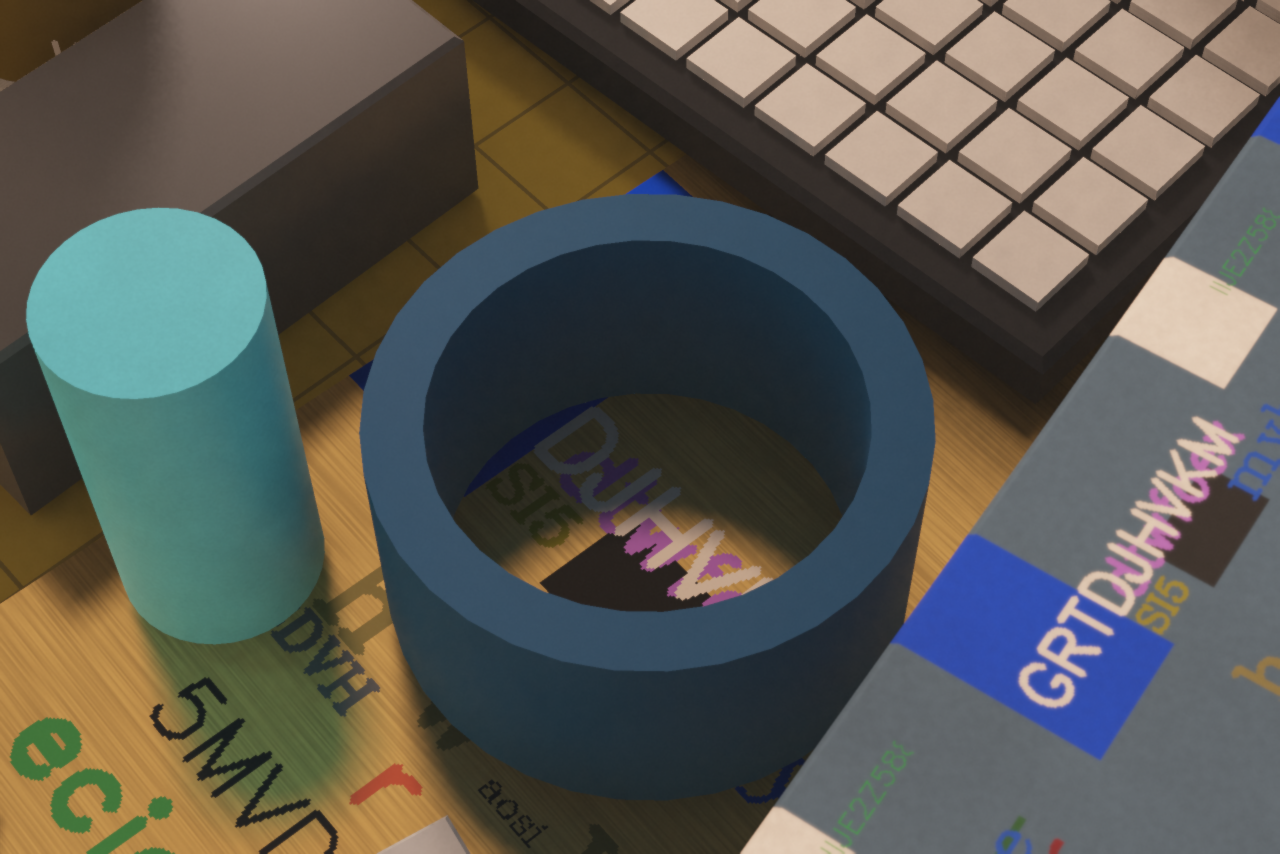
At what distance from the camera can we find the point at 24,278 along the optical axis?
1.367 feet

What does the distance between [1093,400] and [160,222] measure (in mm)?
208

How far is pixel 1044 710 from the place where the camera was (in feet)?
0.64

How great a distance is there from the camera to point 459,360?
1.353 feet

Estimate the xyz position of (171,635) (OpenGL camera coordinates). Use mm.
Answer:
(-86, -38, -426)

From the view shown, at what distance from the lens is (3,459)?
42.9 centimetres

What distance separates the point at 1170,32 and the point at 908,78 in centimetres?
5.7

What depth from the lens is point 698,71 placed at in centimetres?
48.2

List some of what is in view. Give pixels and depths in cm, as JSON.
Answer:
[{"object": "cylinder", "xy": [181, 420], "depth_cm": 36.6}]

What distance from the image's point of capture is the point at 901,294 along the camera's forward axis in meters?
0.46

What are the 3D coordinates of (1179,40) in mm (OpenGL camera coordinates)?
(113, 81, -487)

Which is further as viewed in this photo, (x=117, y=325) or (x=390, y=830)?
(x=390, y=830)

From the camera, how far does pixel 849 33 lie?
1.593 ft

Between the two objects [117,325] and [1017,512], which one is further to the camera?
[117,325]

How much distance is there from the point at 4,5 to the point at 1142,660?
1.099 feet

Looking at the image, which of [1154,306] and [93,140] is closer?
[1154,306]

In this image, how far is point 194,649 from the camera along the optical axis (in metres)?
0.42

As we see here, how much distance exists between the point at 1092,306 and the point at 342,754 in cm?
16.6
